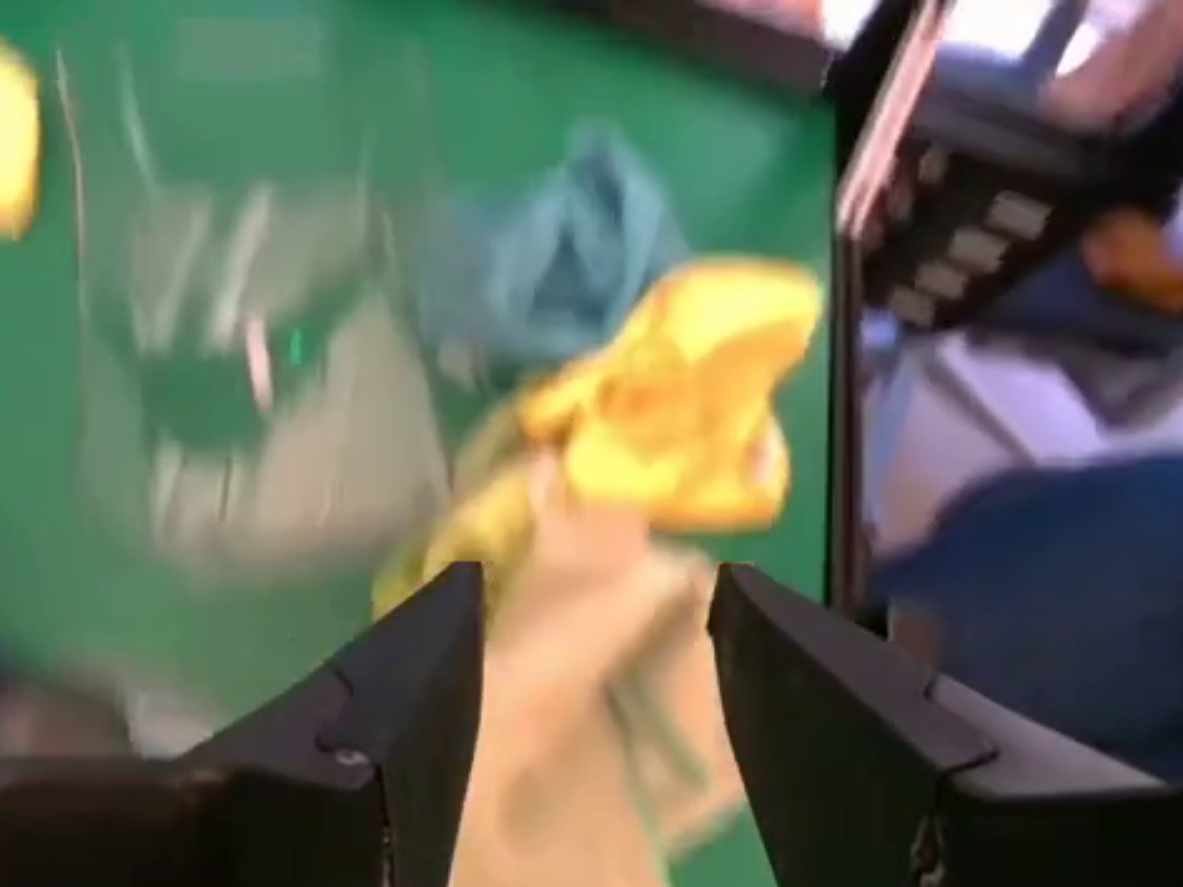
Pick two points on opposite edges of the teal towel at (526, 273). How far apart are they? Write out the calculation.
Real size ≈ 15.3 cm
Edges: (422, 332), (663, 197)
Apparent size = sqrt((663 - 422)^2 + (332 - 197)^2) = 276 px
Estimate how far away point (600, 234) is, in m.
0.419
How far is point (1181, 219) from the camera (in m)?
0.648
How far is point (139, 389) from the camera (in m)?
0.419
